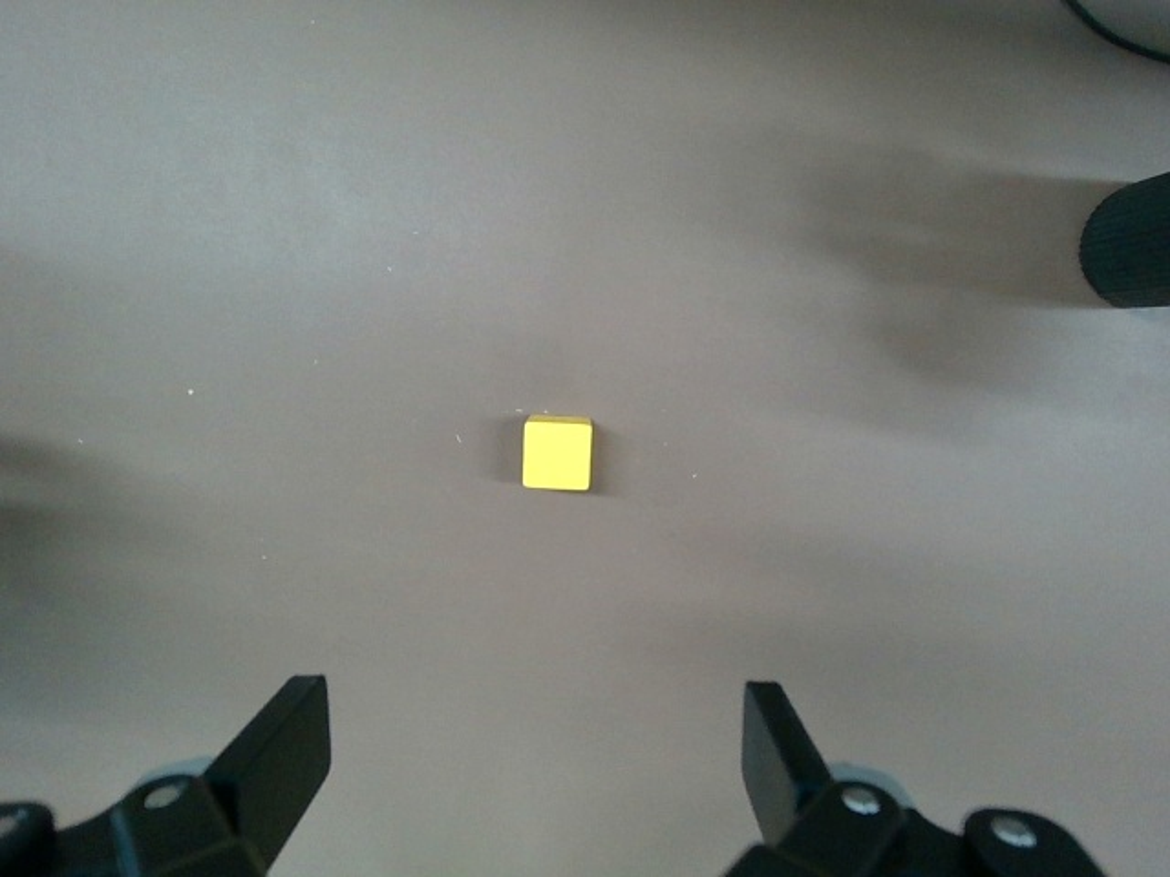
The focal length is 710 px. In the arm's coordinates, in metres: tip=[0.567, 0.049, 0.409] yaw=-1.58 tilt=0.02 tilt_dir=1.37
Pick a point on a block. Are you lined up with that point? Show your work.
Block: pixel (560, 455)
Going straight down, the gripper lands at: (578, 466)
Gap right in the picture: about -0.014 m
Gap up in the picture: about 0.009 m
Picture right, in the arm's axes = (cos(yaw), sin(yaw)) = (cos(-1.58), sin(-1.58)) = (-0.009, -1.000)
Picture up, in the arm's axes = (-sin(yaw), cos(yaw)) = (1.000, -0.009)
Move = gap right * picture right + gap up * picture up = -0.014 * (-0.009, -1.000) + 0.009 * (1.000, -0.009) = (0.009, 0.014) m
New position = tip + move = (0.567, 0.049) + (0.009, 0.014) = (0.576, 0.063) m
Distance to move = sqrt(0.009^2 + 0.014^2) = 0.017 m
Lined up (within 0.02 m)? 0.017 < 0.02, so yes
